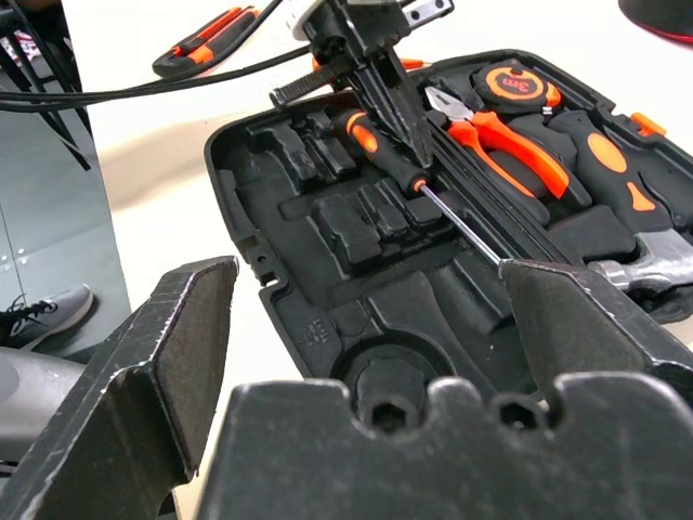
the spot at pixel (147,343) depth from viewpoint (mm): 61
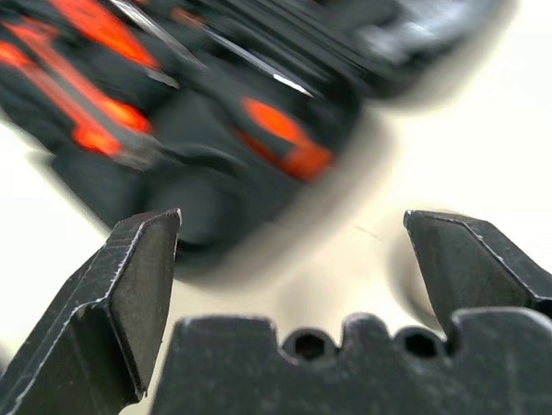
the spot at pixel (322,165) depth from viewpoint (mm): 182
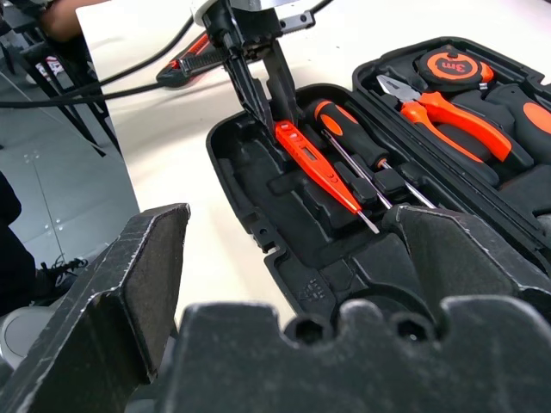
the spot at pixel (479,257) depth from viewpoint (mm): 65
